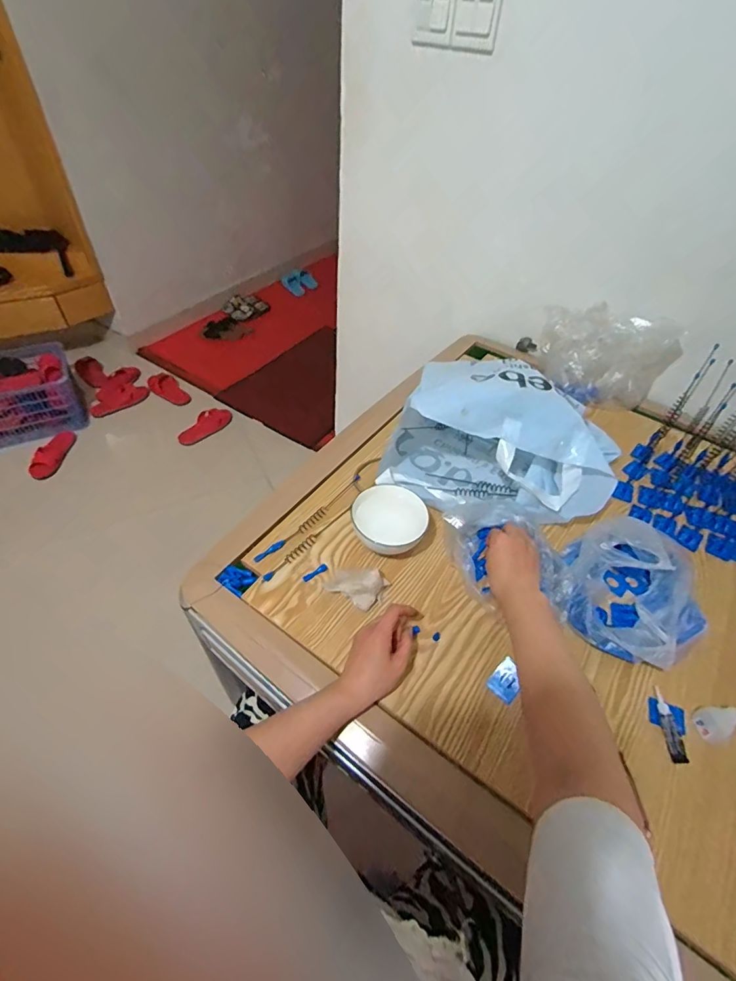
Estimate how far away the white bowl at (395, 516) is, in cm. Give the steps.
Opposite edges: (351, 519), (429, 519)
Real size ≈ 11.6 cm
Apparent size = 429 - 351 = 78 px
Focal length ≈ 450 px
Depth = focal length * real size / apparent size = 450 * 11.6 / 78 = 66.9 cm
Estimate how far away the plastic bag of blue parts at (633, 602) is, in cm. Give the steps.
Opposite edges: (633, 518), (634, 663)
Real size ≈ 20.0 cm
Apparent size = sqrt((634 - 633)^2 + (663 - 518)^2) = 145 px
Depth = focal length * real size / apparent size = 450 * 20.0 / 145 = 62.1 cm
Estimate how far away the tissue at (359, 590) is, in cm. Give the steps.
Opposite edges: (322, 584), (388, 584)
Real size ≈ 9.1 cm
Apparent size = 388 - 322 = 66 px
Depth = focal length * real size / apparent size = 450 * 9.1 / 66 = 62.0 cm
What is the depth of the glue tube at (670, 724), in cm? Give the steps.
Opposite edges: (656, 689), (679, 765)
Real size ≈ 9.4 cm
Apparent size = sqrt((679 - 656)^2 + (765 - 689)^2) = 79 px
Depth = focal length * real size / apparent size = 450 * 9.4 / 79 = 53.5 cm
